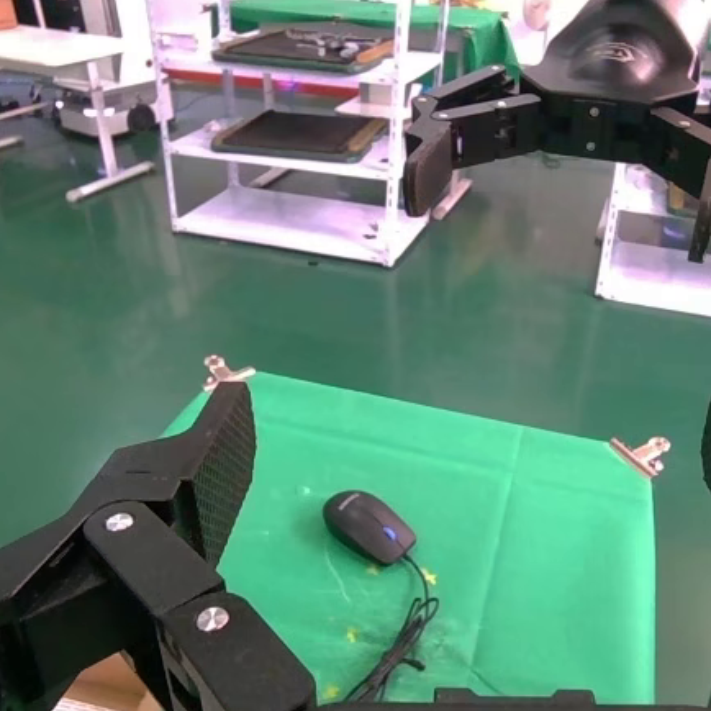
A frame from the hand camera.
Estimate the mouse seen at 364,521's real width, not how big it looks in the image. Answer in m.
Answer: 0.056m
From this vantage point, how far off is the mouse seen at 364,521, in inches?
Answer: 28.8in
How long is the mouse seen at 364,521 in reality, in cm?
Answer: 9.9cm
